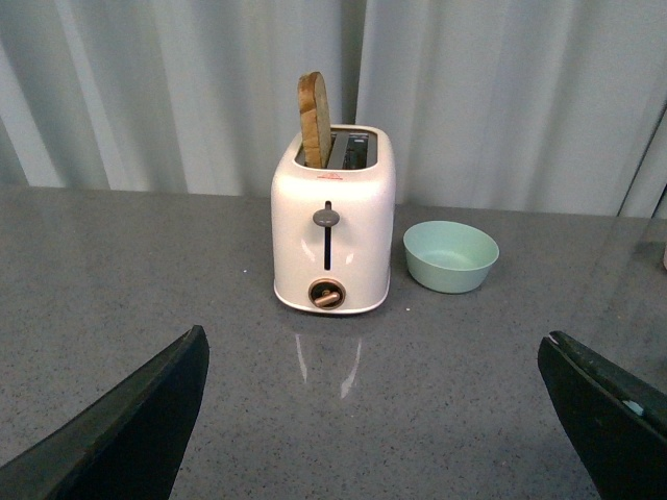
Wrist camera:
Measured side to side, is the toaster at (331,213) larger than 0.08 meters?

yes

